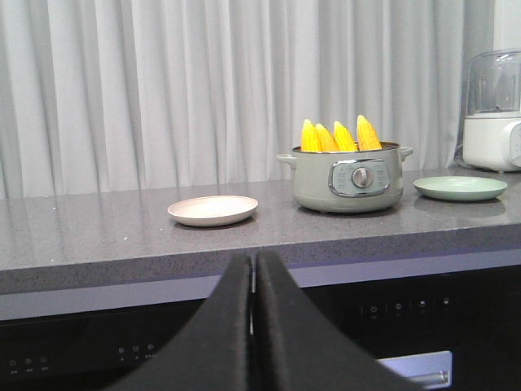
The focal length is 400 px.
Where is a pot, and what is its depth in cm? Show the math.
Pixel: (361, 181)
Edges: (292, 181), (402, 175)
Size in the image = sqrt((402 - 292)**2 + (181 - 175)**2) = 110 px
True size ~ 22.6 cm
Distance from the camera = focal length * true size / size in the image = 400 * 22.6 / 110 = 82.2 cm
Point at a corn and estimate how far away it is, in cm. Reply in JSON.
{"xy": [366, 133], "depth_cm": 94.2}
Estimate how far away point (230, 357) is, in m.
0.067
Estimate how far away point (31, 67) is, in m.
1.203
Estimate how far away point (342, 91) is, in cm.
130.0
